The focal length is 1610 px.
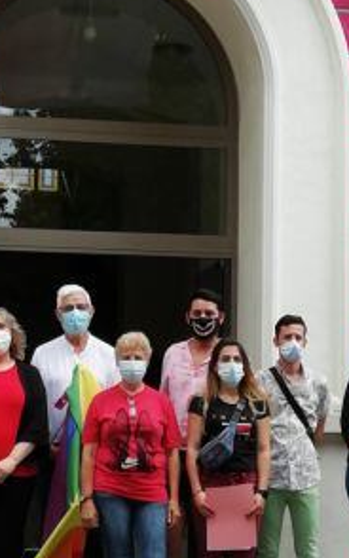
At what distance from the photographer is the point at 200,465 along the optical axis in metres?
8.75

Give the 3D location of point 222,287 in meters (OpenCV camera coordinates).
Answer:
(0.32, 0.06, 10.86)

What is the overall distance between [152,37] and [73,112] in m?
0.80

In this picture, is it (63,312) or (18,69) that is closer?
(63,312)

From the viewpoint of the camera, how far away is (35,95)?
10699 mm

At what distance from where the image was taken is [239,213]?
10.9 metres

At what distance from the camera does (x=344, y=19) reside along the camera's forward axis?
34.0ft

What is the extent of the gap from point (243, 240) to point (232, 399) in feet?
7.15

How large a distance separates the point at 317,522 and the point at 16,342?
2.07 metres

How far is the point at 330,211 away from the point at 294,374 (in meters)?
1.36

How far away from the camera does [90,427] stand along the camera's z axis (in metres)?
8.65

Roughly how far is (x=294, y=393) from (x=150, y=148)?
2.34 metres

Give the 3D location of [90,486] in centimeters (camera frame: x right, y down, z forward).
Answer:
(-45, 109, 866)

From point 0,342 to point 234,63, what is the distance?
124 inches

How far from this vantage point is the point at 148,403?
8.63m

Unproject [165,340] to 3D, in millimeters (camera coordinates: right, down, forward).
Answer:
(-58, 409, 10867)

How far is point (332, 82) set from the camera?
1030 cm

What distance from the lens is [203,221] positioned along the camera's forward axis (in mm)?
10951

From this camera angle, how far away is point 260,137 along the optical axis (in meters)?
10.4

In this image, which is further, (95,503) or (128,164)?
(128,164)

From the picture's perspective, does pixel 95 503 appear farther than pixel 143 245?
No
